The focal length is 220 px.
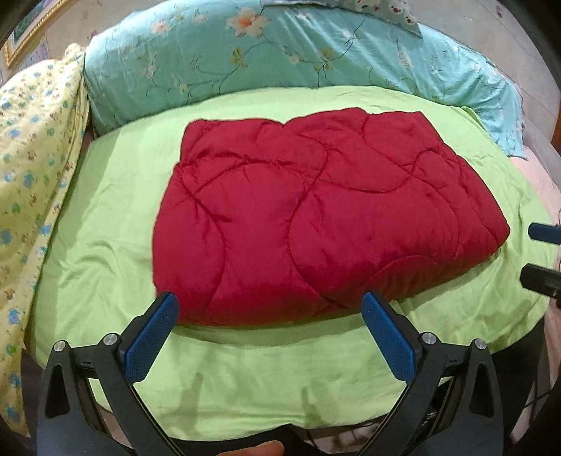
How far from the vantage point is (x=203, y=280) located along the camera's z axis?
186mm

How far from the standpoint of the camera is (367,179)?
0.726 ft

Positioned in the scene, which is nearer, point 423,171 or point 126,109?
point 423,171

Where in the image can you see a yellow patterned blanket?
(31,158)

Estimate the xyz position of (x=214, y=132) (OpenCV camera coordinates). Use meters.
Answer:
(-0.082, -0.141, 0.284)

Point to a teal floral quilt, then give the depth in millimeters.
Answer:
[280,59], 479 millimeters

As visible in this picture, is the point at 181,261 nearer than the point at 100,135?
Yes

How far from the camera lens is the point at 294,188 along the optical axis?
0.223 metres

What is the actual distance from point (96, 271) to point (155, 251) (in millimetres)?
196

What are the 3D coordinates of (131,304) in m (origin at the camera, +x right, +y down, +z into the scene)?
(-0.197, 0.106, 0.248)

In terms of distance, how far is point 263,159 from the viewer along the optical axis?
25.2cm

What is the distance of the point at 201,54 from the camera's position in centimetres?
43.0

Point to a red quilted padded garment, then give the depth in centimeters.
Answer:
(315, 218), 20.2 centimeters

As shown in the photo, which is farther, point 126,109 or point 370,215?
point 126,109

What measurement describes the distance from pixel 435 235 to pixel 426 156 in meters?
0.137

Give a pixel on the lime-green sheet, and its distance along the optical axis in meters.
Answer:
(245, 368), 0.203 meters

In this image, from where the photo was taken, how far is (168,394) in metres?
0.169

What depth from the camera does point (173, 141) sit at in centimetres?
46.4

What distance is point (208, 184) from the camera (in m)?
0.242

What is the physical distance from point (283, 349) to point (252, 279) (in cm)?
10.5

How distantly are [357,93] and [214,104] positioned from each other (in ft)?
1.419
